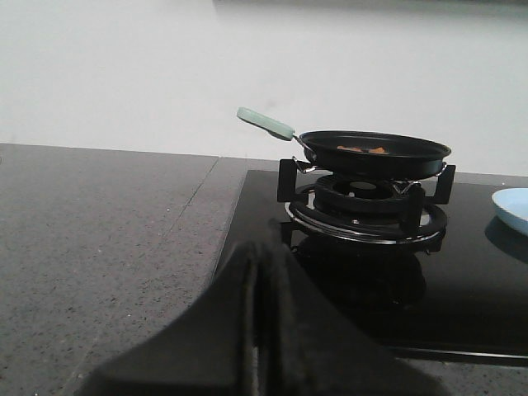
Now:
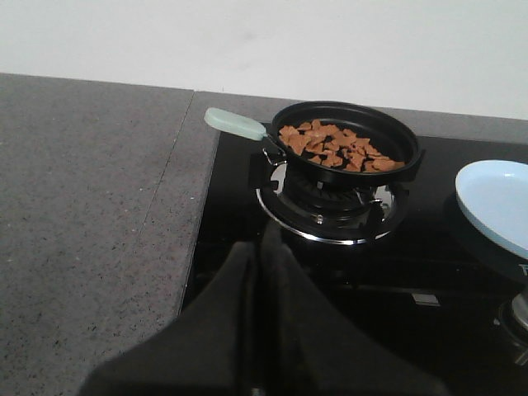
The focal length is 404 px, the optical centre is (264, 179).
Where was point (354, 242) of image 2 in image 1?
[396, 241]
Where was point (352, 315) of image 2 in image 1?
[407, 294]
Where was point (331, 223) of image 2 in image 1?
[368, 225]
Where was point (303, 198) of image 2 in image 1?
[335, 204]
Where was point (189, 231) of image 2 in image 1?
[217, 235]
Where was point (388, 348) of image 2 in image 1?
[456, 320]
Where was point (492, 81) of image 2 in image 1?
[506, 139]
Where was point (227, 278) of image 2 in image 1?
on the gripper
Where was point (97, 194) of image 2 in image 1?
[124, 211]
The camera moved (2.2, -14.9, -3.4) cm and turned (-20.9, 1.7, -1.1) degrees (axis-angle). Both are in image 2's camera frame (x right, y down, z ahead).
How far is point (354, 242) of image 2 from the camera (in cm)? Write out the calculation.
Match in image 1: (396, 241)
Lens distortion: small
Corrected for the turn = (396, 241) rotated by (20.9, -1.7, 1.1) degrees = (384, 94)
Shift in y = 94 - 242 = -148 px
Pixels from centre = 94 - 179 = -85 px
Depth = (focal length × move down - pixels from centre × move ahead) / shift = (404 × (-14.9) - (-85) × (-3.4)) / (-148) = (-6019.6 - 289) / (-148) = -6308.6 / (-148) = 42.6 cm
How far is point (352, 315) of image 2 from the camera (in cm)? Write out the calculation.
Match in image 1: (407, 294)
Lens distortion: small
Corrected for the turn = (407, 294) rotated by (20.9, -1.7, 1.1) degrees = (388, 146)
Shift in y = 146 - 315 = -169 px
Pixels from centre = 146 - 179 = -33 px
Depth = (focal length × move down - pixels from centre × move ahead) / shift = (404 × (-14.9) - (-33) × (-3.4)) / (-169) = (-6019.6 - 112.2) / (-169) = -6131.8 / (-169) = 36.3 cm
